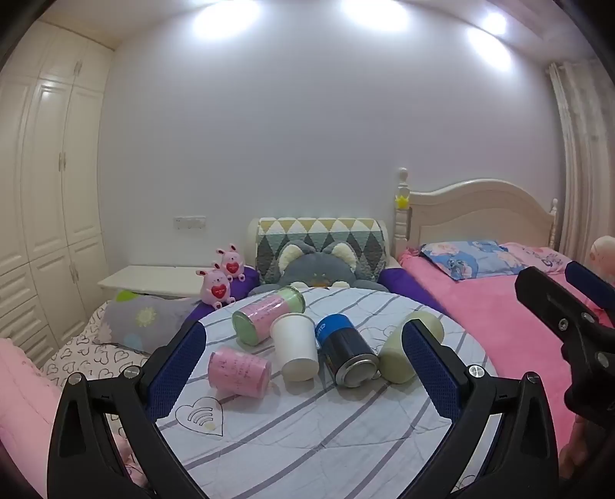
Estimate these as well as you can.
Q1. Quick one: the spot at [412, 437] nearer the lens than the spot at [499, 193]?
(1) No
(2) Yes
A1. 2

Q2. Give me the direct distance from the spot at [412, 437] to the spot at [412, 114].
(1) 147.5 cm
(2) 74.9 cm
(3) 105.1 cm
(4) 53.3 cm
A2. 1

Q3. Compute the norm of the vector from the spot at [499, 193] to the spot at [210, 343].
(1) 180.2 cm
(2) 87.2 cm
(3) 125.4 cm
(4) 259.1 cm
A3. 1

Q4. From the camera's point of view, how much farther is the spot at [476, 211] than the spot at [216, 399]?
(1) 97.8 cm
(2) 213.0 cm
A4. 1

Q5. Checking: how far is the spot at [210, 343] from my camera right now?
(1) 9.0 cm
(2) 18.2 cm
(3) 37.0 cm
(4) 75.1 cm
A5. 3

